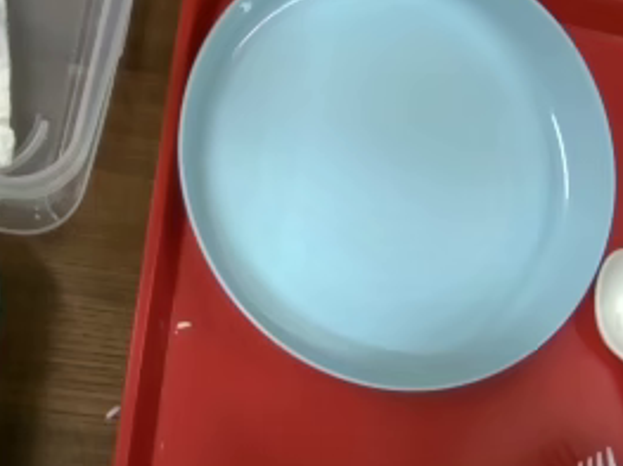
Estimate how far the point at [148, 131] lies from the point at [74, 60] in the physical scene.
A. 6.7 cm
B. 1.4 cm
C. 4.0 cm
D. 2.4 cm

C.

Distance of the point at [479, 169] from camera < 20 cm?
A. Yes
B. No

B.

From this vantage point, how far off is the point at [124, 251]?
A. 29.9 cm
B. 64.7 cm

A.

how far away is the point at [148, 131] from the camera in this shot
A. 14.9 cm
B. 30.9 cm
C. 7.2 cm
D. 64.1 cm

B.

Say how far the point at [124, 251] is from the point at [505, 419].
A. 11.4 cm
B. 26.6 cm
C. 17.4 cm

C.

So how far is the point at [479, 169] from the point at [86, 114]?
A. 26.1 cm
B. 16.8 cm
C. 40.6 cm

B.

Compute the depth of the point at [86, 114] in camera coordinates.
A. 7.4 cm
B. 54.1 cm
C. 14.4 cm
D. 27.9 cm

D.

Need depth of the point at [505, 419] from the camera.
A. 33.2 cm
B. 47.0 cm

A.

